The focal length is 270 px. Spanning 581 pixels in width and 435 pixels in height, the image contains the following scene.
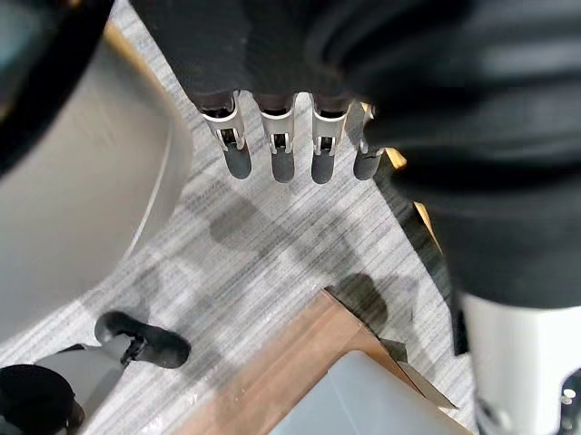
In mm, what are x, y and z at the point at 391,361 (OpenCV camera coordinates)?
(173, 255, 512)

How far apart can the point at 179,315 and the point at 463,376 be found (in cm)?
92.2

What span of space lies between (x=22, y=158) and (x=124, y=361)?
45.3 centimetres

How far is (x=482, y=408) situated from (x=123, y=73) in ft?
0.52

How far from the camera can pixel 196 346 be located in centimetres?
57.1

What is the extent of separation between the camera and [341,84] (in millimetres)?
70

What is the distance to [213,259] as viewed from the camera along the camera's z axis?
0.56m

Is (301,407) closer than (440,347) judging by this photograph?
Yes

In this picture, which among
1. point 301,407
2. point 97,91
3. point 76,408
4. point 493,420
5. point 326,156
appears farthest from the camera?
point 301,407

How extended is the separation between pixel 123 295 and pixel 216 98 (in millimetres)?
544

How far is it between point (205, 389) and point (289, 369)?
0.20 meters

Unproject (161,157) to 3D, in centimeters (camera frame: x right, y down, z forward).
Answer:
(-6.3, -3.1, 12.4)

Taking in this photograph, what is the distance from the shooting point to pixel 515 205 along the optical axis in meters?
0.05

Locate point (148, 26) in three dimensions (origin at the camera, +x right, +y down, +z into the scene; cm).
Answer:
(-3.4, -4.4, 6.1)

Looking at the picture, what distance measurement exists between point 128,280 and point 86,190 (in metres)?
0.50

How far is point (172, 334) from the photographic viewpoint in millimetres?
550

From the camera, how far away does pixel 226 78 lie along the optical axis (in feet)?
0.26

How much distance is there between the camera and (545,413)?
0.212ft

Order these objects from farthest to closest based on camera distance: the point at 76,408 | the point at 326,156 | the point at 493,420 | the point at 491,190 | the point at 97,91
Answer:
1. the point at 76,408
2. the point at 326,156
3. the point at 97,91
4. the point at 493,420
5. the point at 491,190

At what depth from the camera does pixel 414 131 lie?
5.2 cm

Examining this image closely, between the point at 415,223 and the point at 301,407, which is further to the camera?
the point at 415,223

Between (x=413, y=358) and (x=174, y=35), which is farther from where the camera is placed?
(x=413, y=358)

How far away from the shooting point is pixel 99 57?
0.300ft
